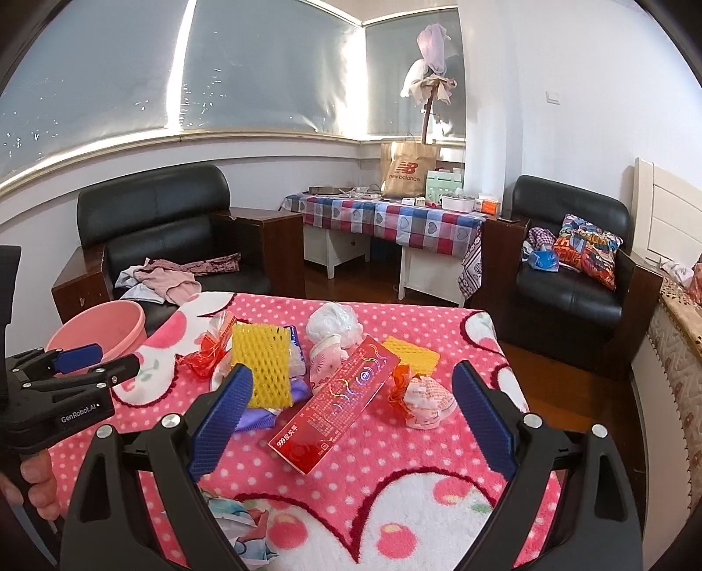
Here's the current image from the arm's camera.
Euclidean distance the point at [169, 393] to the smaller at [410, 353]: 29.8 centimetres
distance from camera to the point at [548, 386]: 83.1 centimetres
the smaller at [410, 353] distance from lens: 31.8 centimetres
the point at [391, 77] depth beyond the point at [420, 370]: 142.1 centimetres
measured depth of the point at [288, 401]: 23.0 centimetres
